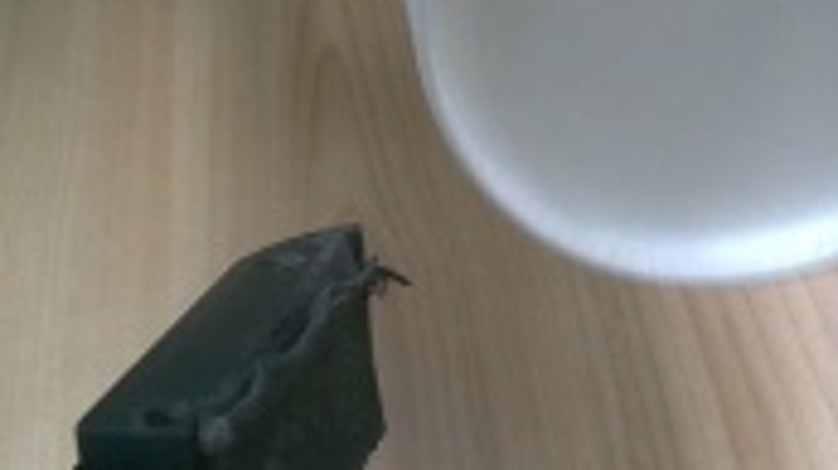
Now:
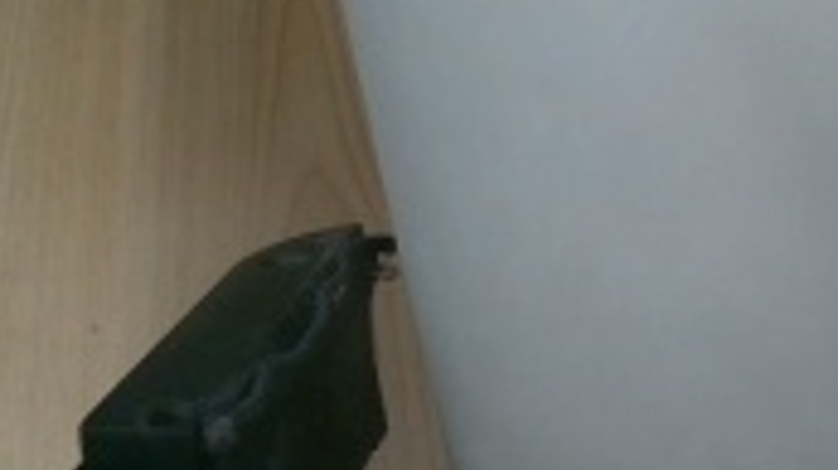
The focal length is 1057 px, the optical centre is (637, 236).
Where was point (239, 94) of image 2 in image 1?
[278, 145]
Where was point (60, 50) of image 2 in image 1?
[116, 111]
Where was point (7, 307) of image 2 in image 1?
[74, 338]
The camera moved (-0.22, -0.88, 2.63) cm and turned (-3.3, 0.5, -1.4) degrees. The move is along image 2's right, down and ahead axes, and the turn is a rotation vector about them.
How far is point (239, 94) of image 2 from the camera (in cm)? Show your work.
Match in image 1: (278, 145)
Lens distortion: small
Without the rotation = (278, 145) rotated by (3.3, -0.5, 1.4) degrees = (268, 74)
Shift in x = 268 − 239 = 29 px
Pixels from centre = 268 − 637 = -369 px
Depth = (focal length × move right − pixels from centre × move ahead) ÷ shift = (1057 × (-0.22) − (-369) × 2.63) ÷ 29 = (-232.54 − (-970.47)) ÷ 29 = 737.93 ÷ 29 = 25.4 cm
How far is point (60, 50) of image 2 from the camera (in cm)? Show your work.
Match in image 1: (116, 111)
Lens distortion: small
Without the rotation = (116, 111) rotated by (3.3, -0.5, 1.4) degrees = (104, 35)
Shift in x = 104 − 60 = 44 px
Pixels from centre = 104 − 637 = -533 px
Depth = (focal length × move right − pixels from centre × move ahead) ÷ shift = (1057 × (-0.22) − (-533) × 2.63) ÷ 44 = (-232.54 − (-1401.79)) ÷ 44 = 1169.25 ÷ 44 = 26.6 cm
